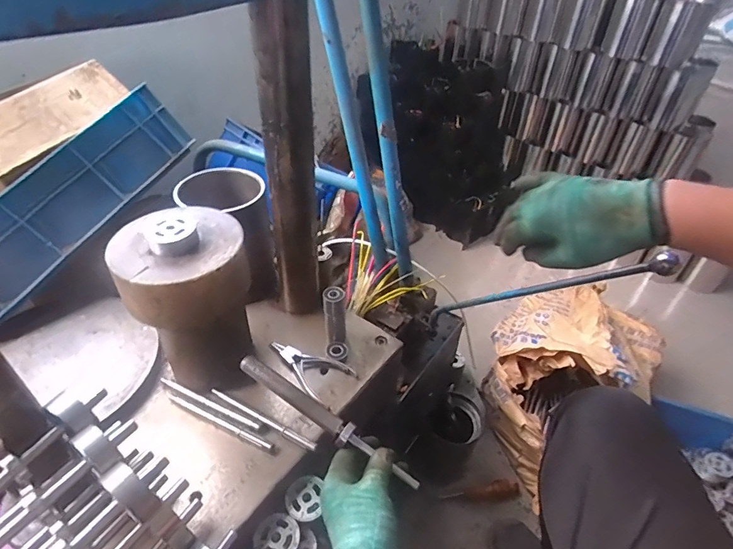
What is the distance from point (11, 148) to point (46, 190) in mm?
70

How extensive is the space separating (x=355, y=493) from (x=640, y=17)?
4.857 feet

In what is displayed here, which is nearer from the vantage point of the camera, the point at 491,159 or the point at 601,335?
the point at 601,335

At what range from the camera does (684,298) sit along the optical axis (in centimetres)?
147.8

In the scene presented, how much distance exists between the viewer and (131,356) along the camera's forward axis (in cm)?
62.6

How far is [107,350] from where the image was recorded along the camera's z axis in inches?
24.77

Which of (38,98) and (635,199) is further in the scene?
(38,98)

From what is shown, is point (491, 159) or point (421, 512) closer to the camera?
point (421, 512)

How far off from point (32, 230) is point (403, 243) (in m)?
0.564

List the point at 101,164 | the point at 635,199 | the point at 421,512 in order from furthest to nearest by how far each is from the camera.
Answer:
1. the point at 421,512
2. the point at 101,164
3. the point at 635,199

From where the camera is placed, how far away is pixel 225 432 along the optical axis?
22.23 inches

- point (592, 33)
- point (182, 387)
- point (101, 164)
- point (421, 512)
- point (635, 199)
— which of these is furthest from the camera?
point (592, 33)

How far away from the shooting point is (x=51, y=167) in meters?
0.644

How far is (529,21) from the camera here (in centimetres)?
144.6

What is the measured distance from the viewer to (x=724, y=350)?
152.7cm

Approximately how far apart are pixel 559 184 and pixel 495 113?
4.125 ft

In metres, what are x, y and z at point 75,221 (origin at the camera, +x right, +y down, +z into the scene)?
(-0.439, -0.079, 0.673)

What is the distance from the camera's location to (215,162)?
96.1cm

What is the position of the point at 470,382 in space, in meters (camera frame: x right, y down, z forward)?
(0.270, 0.281, 1.161)

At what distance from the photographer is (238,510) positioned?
502 millimetres

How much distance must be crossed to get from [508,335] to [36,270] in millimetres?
934

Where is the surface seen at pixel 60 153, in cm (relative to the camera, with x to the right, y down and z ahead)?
(-44.4, -17.6, 64.7)

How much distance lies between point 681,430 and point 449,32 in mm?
1456
